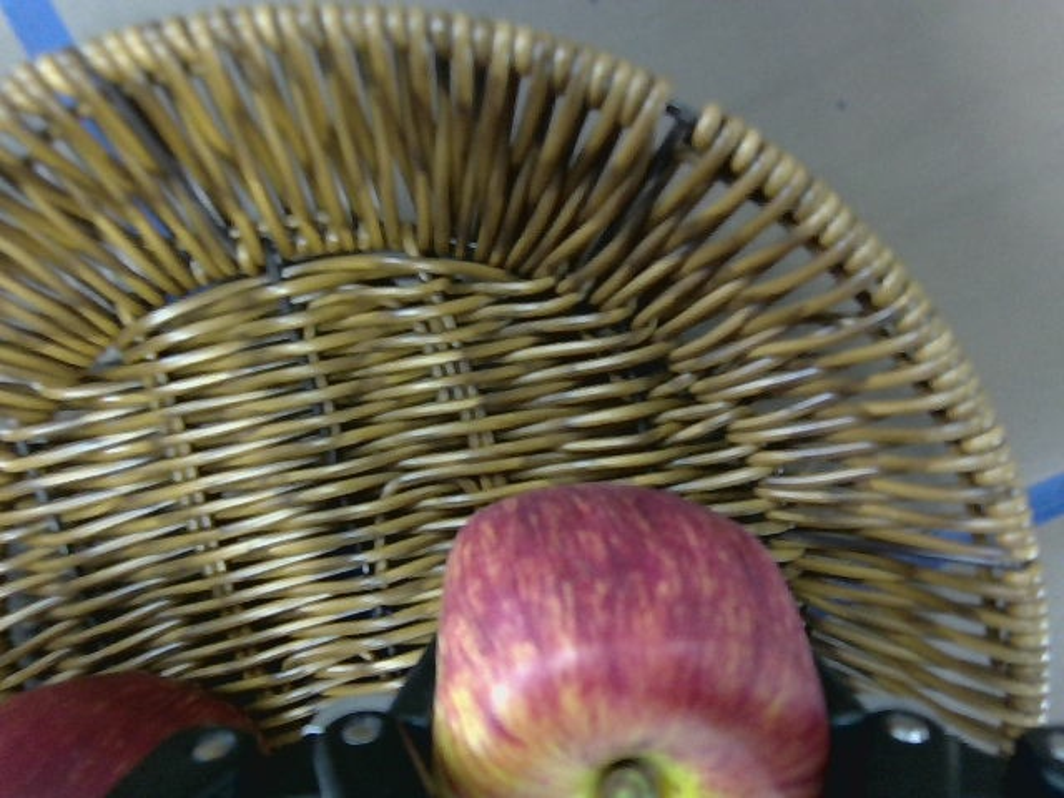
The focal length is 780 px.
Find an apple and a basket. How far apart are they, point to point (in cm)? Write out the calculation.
Apple: at (625, 655), depth ~ 10.3 cm
Basket: at (356, 275), depth ~ 16.5 cm
Offset in the image plane ~ 7.9 cm
Depth offset = 16.5 - 10.3 = 6.2 cm
Total distance = sqrt(offset in the image plane**2 + depth offset**2) = sqrt(7.9**2 + 6.2**2) = 10.0 cm
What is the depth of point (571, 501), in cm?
12.3
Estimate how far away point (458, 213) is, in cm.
15.9
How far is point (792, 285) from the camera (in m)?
0.144
